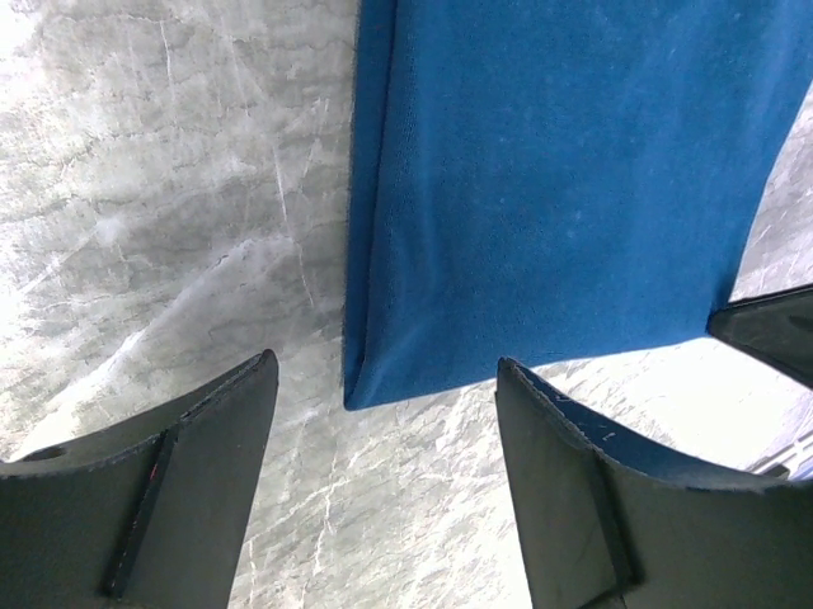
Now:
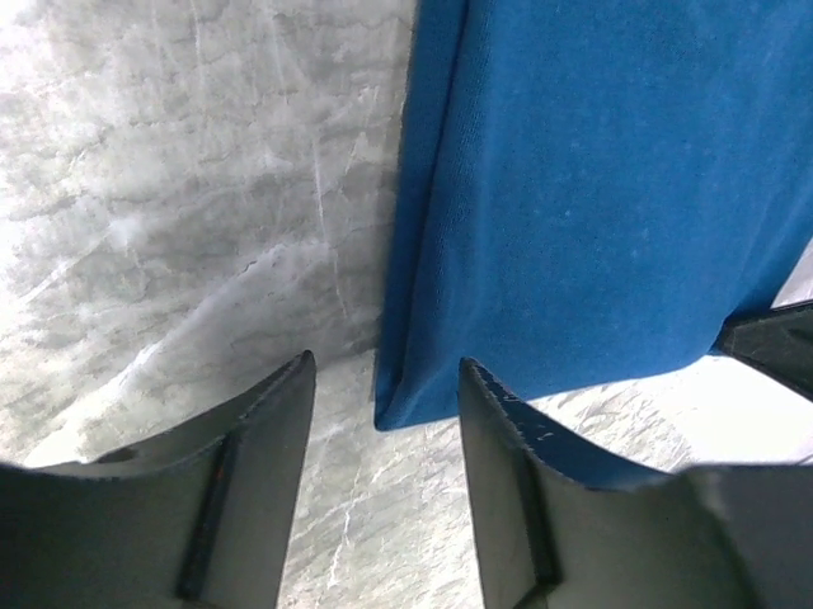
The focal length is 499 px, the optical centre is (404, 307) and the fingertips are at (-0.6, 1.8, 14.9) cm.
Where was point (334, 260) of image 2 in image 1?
[299, 253]
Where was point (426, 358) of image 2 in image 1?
[385, 339]
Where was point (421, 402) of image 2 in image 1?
[384, 382]
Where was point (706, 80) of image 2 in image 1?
[622, 77]
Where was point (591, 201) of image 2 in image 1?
[522, 188]
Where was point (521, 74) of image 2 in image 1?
[449, 80]
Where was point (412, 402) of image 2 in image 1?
[375, 381]
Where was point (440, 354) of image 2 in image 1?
[397, 336]
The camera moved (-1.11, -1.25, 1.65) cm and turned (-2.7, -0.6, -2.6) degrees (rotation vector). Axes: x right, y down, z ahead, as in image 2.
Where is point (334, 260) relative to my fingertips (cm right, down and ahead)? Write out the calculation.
In image 1: (299, 253)
Lens distortion: small
Without the rotation = (299, 253) rotated by (2.7, 0.6, 2.6) degrees = (307, 225)
Disparity in y = 225 - 260 = -35 px
Pixels from centre = 225 - 307 = -82 px
Depth = (focal length * move down - pixels from centre * move ahead) / disparity = (499 * (-1.25) - (-82) * 1.65) / (-35) = (-623.75 - (-135.3)) / (-35) = -488.45 / (-35) = 14.0 cm
Right of the camera = (x - centre x) * depth / focal length = (334 - 404) * 14.0 / 499 = -2.0 cm
Down from the camera = (y - centre y) * depth / focal length = (260 - 307) * 14.0 / 499 = -1.3 cm
Offset = (right, down, depth) - fingertips = (-2.0, -1.3, 14.0) - (-0.6, 1.8, 14.9) = (-1.4, -3.1, -0.9) cm
Between the fingers? no
